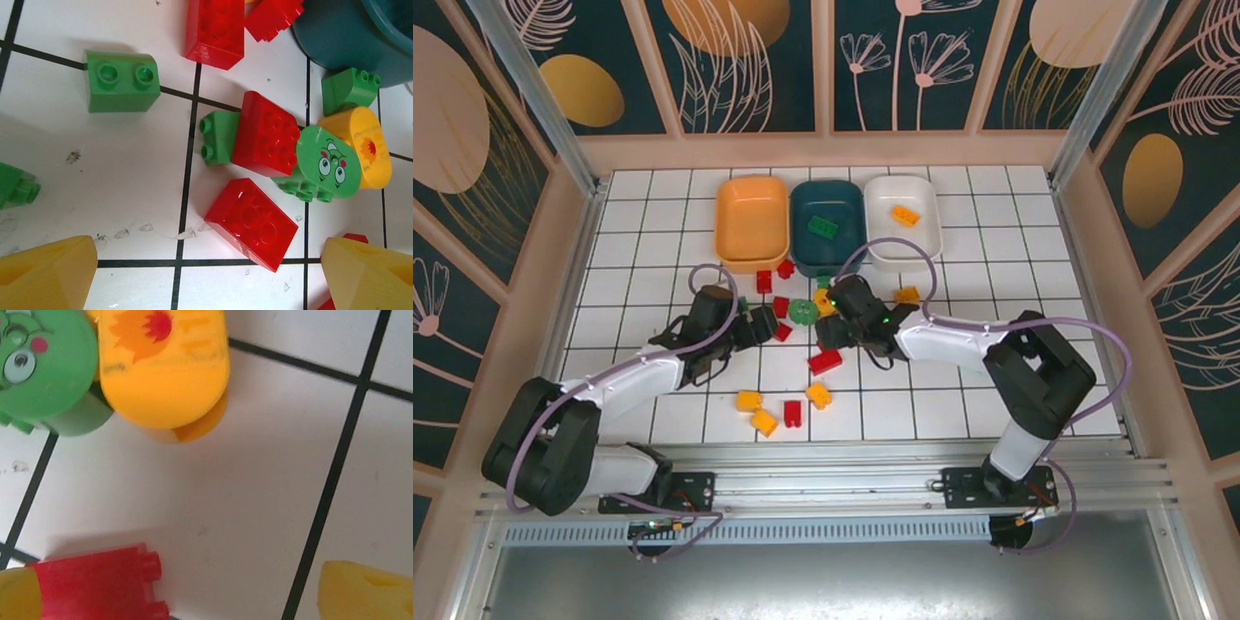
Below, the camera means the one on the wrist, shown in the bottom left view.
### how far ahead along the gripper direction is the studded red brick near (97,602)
Estimated 2.0 centimetres.

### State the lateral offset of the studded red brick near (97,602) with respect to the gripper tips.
Best guess: 2.4 centimetres to the left.

